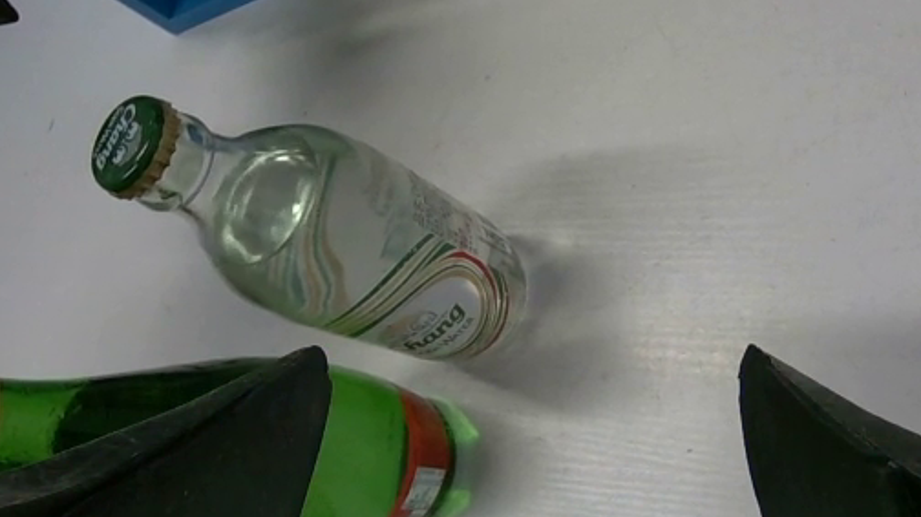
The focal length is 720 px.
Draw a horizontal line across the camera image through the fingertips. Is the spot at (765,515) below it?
yes
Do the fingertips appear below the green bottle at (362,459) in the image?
no
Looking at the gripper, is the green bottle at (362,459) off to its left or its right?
left
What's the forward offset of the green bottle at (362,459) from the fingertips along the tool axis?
approximately 3.2 cm
